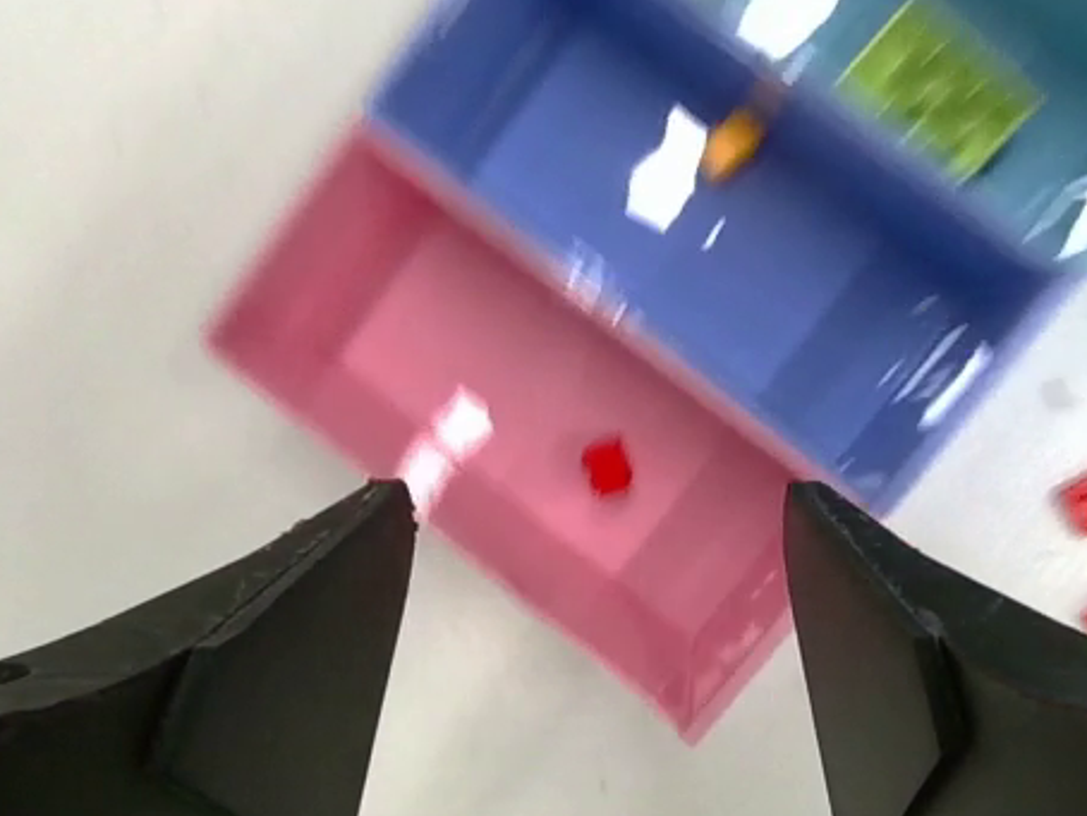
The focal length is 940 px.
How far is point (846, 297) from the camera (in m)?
0.29
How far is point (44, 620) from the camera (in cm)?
33.3
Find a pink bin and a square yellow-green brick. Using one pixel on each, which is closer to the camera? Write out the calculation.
Pink bin: at (453, 374), depth ≈ 30.8 cm
Square yellow-green brick: at (925, 75), depth ≈ 26.8 cm
Depths: 26.8 < 30.8
Closer to the camera: square yellow-green brick
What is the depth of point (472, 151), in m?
0.30
